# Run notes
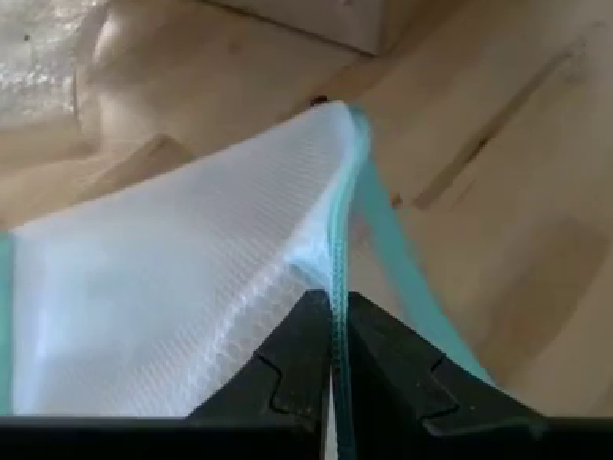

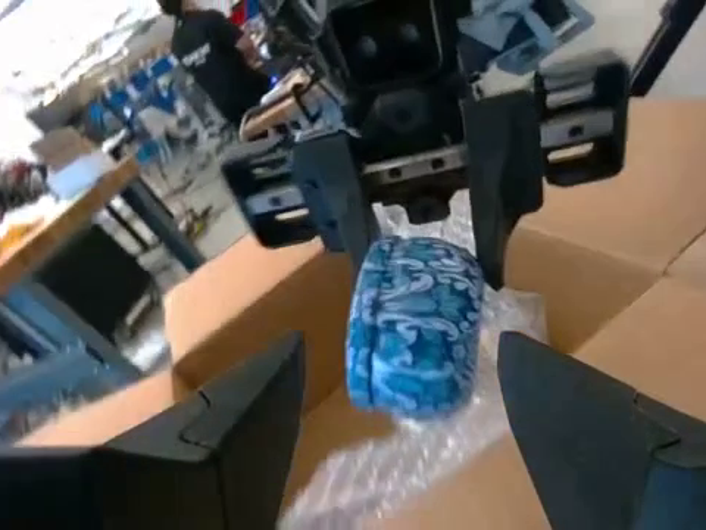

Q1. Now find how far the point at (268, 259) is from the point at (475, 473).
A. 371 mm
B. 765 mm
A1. A.

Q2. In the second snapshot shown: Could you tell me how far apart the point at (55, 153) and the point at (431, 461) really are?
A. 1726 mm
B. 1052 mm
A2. A.

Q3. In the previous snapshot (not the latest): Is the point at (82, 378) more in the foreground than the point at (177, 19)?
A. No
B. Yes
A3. B.

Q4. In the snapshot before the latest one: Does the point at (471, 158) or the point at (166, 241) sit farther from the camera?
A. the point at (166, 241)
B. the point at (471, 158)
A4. B.

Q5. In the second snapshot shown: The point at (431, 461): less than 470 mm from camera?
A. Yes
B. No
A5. A.

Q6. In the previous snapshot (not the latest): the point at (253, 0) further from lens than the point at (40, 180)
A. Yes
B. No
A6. A.

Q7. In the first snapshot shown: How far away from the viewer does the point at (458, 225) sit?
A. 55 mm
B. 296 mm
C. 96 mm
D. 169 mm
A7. B.

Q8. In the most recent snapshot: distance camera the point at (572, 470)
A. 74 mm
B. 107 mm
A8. A.

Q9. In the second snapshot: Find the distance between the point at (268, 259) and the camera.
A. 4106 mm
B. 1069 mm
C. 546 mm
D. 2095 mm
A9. C.

